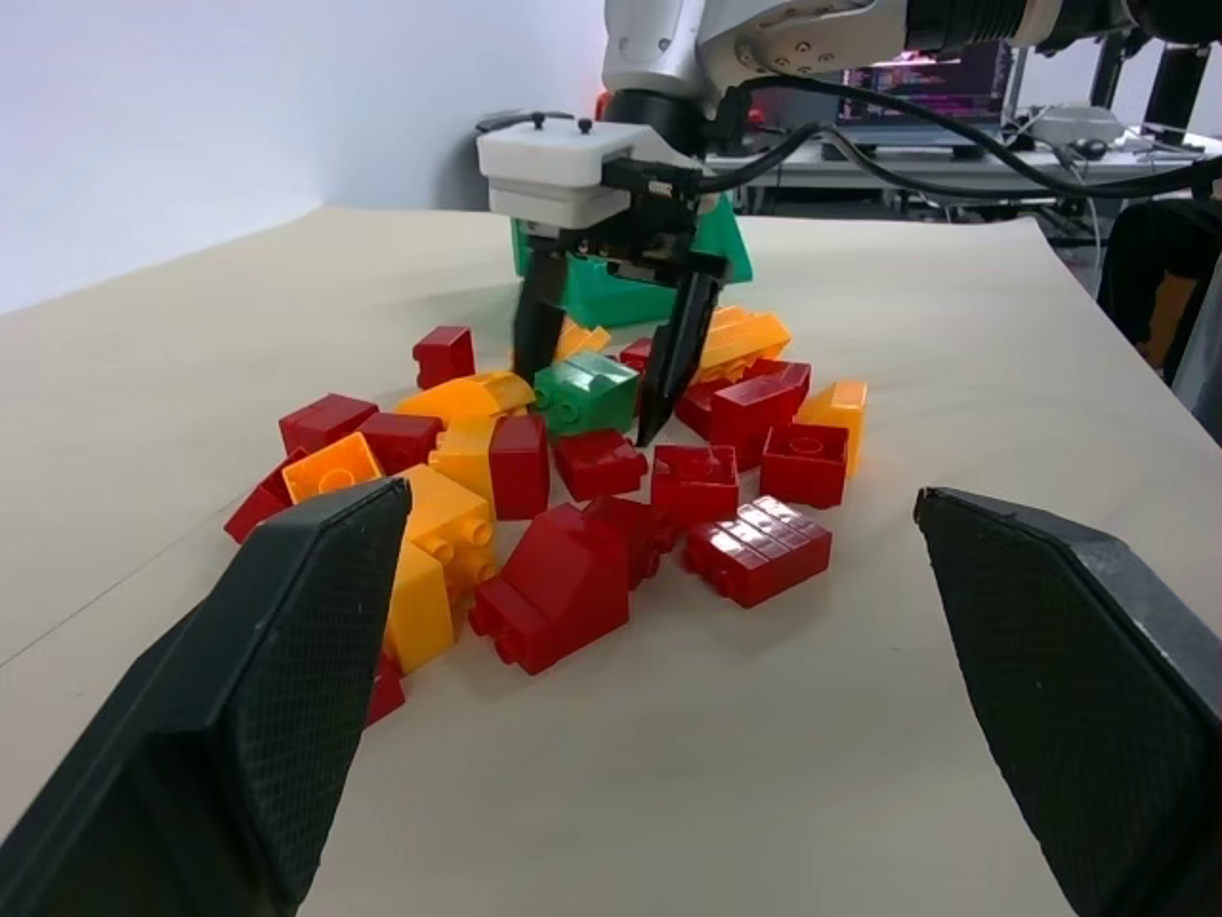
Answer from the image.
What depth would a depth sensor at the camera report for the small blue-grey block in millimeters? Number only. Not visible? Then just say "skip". skip
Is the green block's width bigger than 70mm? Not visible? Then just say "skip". no
